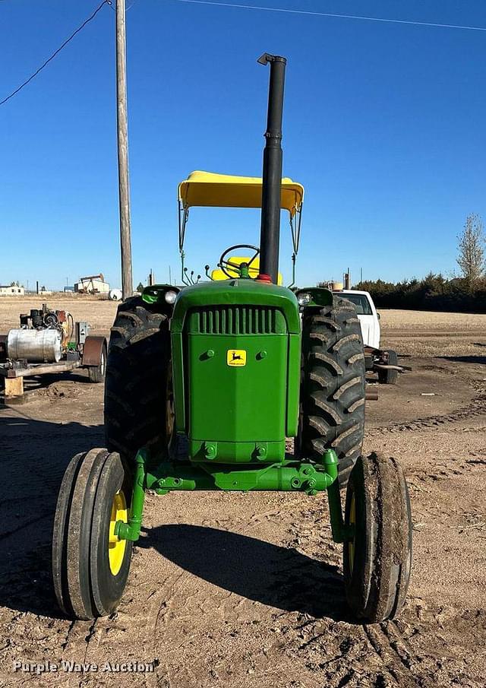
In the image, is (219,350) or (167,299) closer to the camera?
(219,350)

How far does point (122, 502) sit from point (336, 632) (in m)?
1.35

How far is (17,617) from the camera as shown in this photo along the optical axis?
3113 mm

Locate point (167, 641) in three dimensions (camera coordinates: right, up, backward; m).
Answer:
(-0.36, -1.42, -2.93)

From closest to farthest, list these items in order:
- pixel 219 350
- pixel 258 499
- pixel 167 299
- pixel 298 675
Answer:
pixel 298 675
pixel 219 350
pixel 167 299
pixel 258 499

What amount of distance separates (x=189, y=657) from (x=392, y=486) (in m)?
1.27

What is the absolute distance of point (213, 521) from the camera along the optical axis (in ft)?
14.6

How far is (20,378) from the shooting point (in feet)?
30.1

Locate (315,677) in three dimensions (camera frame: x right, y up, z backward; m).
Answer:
(0.31, -1.44, -2.64)

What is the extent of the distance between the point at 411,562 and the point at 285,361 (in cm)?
116

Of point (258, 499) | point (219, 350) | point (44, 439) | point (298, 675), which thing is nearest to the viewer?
point (298, 675)

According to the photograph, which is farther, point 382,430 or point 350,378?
point 382,430

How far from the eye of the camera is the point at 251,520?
14.7 ft

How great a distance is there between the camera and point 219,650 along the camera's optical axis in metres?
2.86

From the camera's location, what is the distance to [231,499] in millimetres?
4965

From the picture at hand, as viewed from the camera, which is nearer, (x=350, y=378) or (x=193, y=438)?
(x=193, y=438)

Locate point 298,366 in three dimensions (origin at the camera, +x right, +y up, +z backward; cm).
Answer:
(30, -12, -329)

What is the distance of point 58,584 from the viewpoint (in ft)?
9.51

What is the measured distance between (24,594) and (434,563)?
2.42 m

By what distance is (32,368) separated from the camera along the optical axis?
31.6 feet

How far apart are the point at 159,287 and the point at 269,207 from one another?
63.5 inches

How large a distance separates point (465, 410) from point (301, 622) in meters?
6.48

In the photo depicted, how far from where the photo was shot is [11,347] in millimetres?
9891
